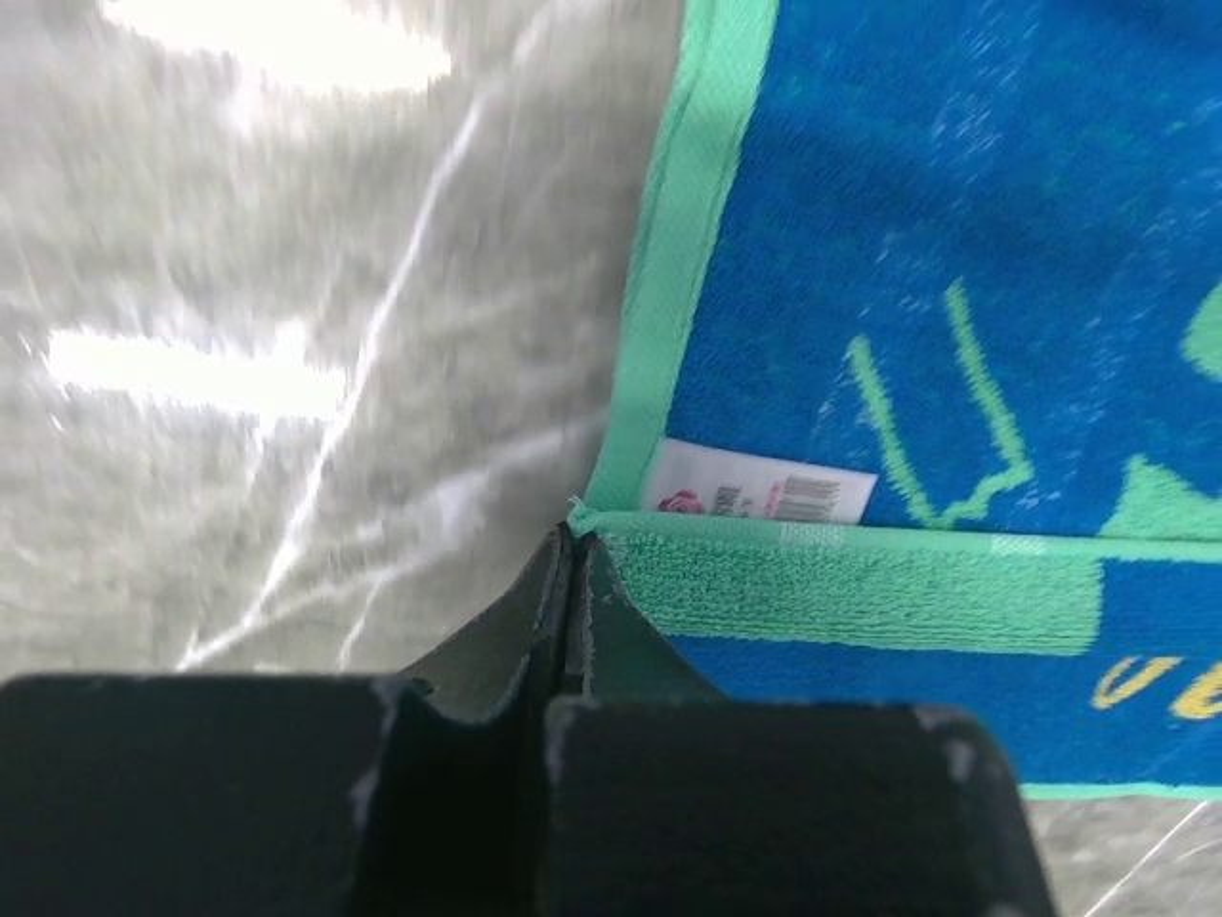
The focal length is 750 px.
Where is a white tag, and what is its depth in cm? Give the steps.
Pixel: (697, 478)
Opposite edges: (756, 516), (762, 459)
Span in pixels = √((762 - 756)² + (516 - 459)²) = 57 px
True span ≈ 1.3 cm
Depth = focal length · true span / span in pixels = 750 · 1.3 / 57 = 17.1 cm
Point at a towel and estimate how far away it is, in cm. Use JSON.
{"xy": [909, 463], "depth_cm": 16.5}
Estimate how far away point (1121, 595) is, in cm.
18.9
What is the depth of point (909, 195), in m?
0.14
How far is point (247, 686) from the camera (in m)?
0.03
